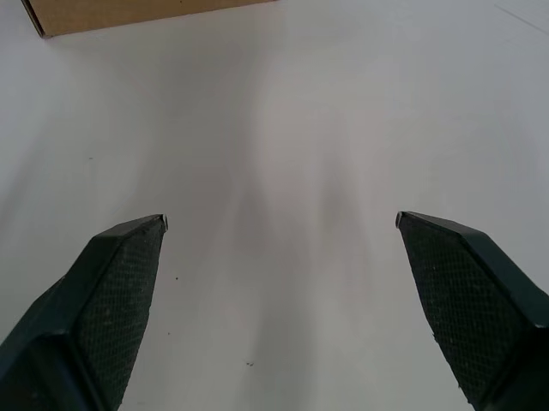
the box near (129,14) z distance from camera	22 centimeters
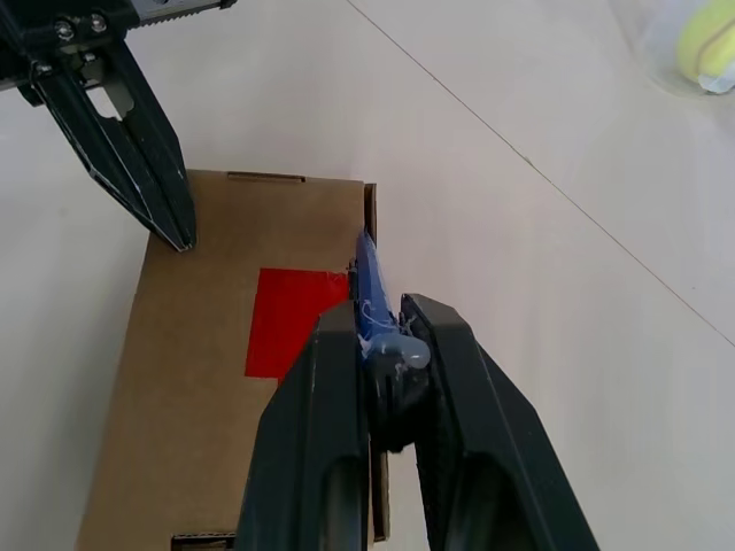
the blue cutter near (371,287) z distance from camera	10 centimeters
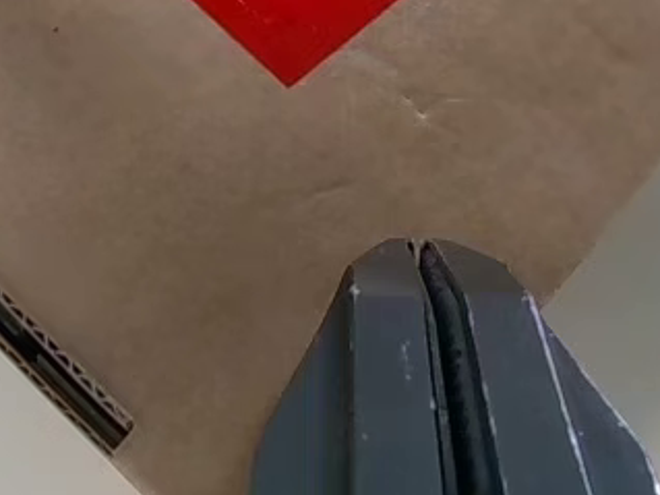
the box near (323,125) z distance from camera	11 centimeters
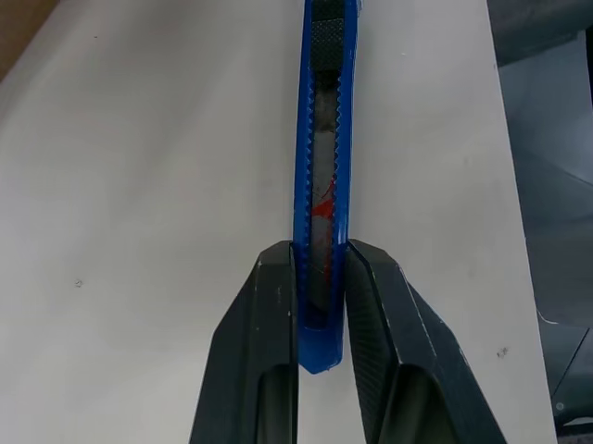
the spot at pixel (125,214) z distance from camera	11 centimeters
